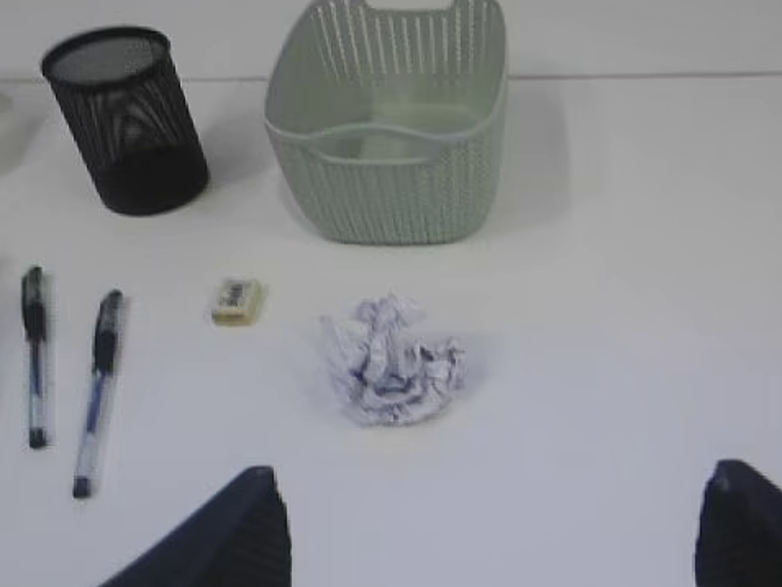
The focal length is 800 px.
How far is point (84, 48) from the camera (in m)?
0.56
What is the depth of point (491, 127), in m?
0.49
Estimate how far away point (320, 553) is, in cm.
39.2
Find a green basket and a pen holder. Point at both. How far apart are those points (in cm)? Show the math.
Green basket: pixel (384, 99), depth: about 67.1 cm
Pen holder: pixel (133, 91), depth: about 52.1 cm
Gap in the image plane: about 14.5 cm
Depth gap = 67.1 - 52.1 = 15.0 cm
Total distance = sqrt(gap in the image plane^2 + depth gap^2) = sqrt(14.5^2 + 15.0^2) = 20.9 cm
